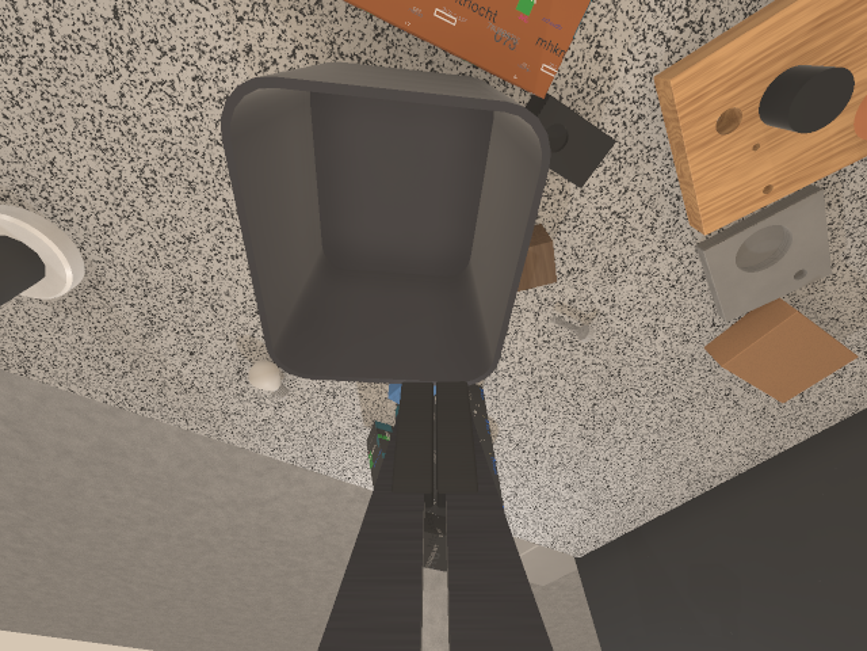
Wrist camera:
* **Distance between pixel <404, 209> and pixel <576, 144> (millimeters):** 152
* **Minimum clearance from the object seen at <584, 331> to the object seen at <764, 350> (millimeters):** 152
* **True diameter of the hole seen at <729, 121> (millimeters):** 19
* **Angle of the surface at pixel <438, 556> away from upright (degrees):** 61
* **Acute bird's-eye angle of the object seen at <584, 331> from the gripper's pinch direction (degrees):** 27
